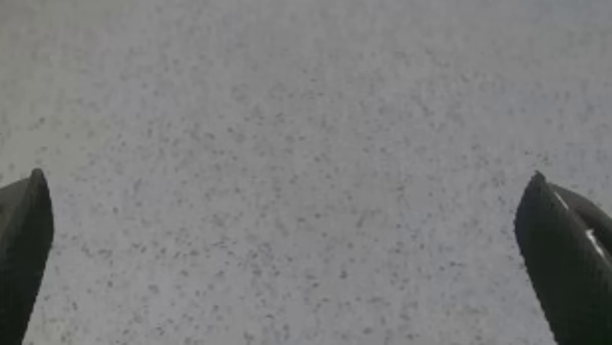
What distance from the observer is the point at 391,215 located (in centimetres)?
36.3

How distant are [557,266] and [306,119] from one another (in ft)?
1.029

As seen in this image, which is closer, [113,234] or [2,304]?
[2,304]

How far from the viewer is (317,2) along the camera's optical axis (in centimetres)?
54.0

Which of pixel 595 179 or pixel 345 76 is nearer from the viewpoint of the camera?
pixel 595 179

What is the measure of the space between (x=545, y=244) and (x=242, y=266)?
0.223m

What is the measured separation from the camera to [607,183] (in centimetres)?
39.9

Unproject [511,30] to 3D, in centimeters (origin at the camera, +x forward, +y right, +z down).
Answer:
(52.7, 15.7, -10.8)

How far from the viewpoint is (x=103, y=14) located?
0.503m

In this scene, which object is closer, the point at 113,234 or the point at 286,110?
the point at 113,234

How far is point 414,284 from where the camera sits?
32.8cm

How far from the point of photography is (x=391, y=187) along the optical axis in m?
0.380

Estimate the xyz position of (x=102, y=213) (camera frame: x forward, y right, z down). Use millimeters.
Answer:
(344, -112, 22)

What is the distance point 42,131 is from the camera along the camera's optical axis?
39.0 cm

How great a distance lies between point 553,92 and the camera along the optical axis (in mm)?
468

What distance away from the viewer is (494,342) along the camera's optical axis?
306mm

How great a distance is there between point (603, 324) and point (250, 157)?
302 mm

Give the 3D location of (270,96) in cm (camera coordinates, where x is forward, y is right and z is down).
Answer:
(43.6, -2.5, -5.0)

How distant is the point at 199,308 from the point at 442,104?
0.228 m

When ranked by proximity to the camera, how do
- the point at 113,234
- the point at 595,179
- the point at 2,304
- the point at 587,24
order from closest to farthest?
the point at 2,304 → the point at 113,234 → the point at 595,179 → the point at 587,24

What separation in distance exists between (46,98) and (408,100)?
0.242 metres

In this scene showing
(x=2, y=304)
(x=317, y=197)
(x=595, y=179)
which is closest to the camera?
(x=2, y=304)

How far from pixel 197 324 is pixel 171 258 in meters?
0.043
